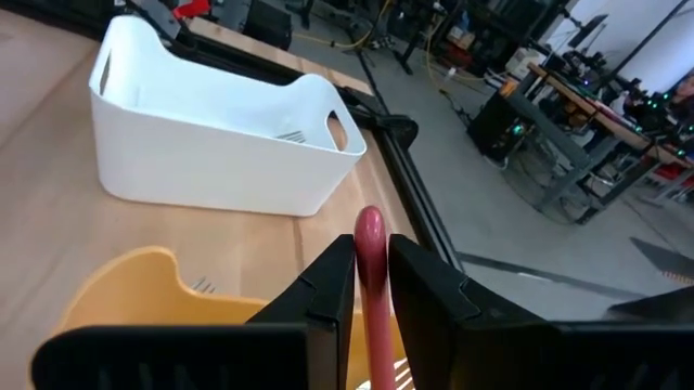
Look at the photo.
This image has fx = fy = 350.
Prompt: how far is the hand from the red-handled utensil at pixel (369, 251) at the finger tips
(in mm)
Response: Estimated at 11 millimeters.

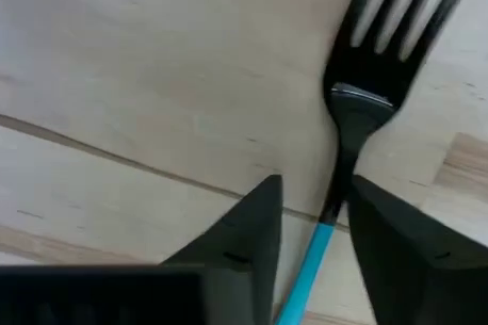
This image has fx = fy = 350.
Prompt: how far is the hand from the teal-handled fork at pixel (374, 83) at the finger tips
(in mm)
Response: Estimated at 40 millimeters.

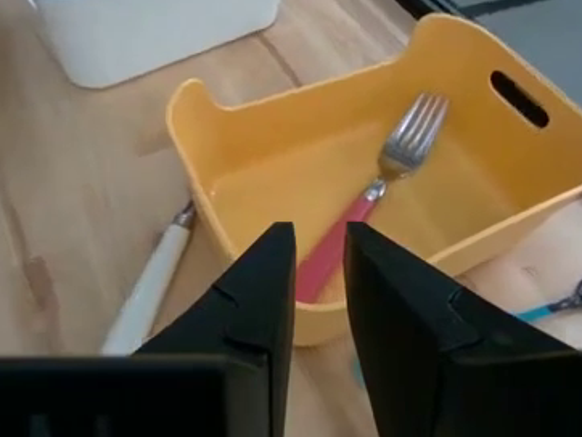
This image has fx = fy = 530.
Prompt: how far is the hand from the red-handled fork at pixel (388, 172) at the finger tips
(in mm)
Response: Estimated at 232 millimeters.

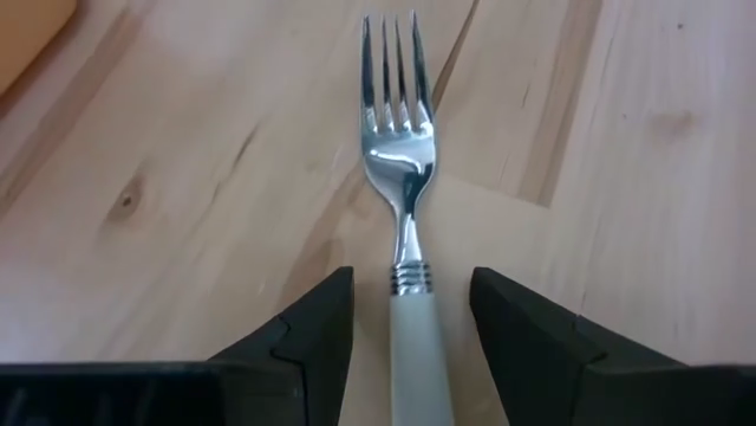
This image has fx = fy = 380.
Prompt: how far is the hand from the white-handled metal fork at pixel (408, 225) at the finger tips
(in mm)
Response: Estimated at 20 millimeters.

